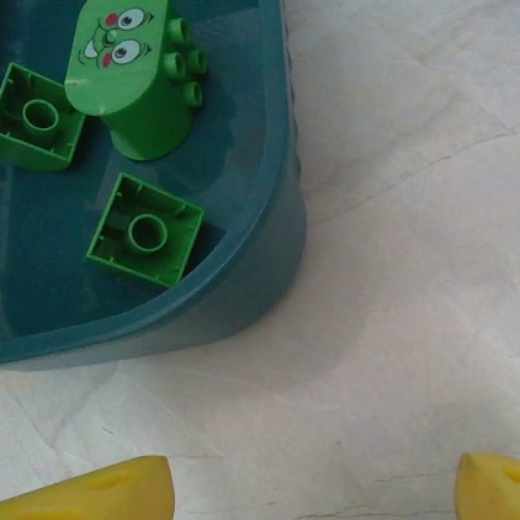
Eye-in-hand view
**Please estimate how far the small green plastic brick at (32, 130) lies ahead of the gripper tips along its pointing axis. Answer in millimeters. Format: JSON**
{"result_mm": 137}

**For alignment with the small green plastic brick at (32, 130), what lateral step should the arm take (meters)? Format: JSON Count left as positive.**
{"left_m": 0.113}

